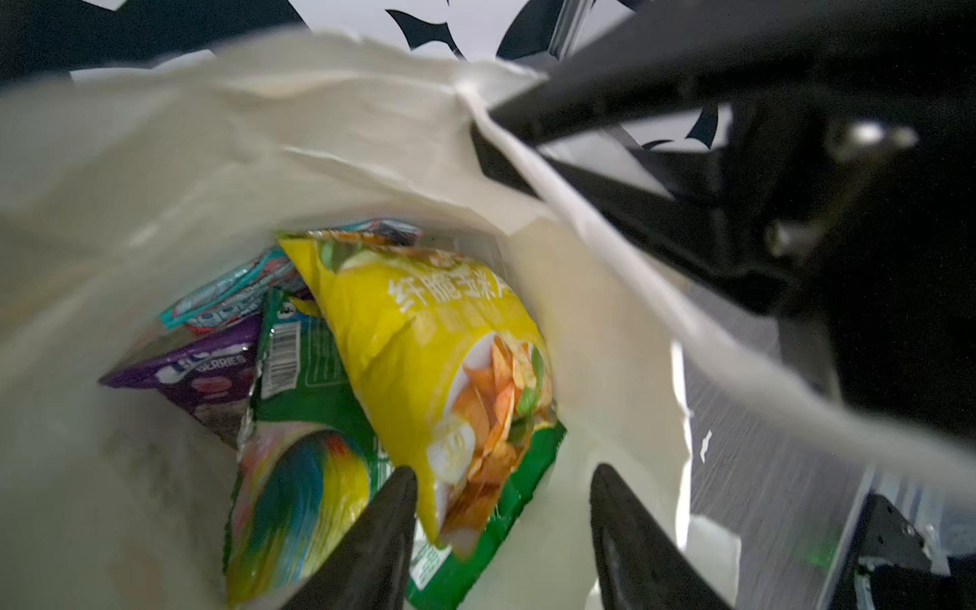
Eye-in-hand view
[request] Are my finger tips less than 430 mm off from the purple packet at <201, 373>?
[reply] yep
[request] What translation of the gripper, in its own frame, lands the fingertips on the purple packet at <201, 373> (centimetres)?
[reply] 15.5 cm left; 2.9 cm down; 8.2 cm forward
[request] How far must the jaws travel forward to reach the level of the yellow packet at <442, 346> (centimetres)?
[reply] 4.9 cm
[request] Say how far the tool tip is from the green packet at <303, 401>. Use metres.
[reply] 0.117 m
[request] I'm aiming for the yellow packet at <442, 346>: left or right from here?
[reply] left
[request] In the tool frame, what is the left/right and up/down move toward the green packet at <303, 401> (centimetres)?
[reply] 9.3 cm left; 3.0 cm down
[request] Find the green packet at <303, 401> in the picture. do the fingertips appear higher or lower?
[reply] lower
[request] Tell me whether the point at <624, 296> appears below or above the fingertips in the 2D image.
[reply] above
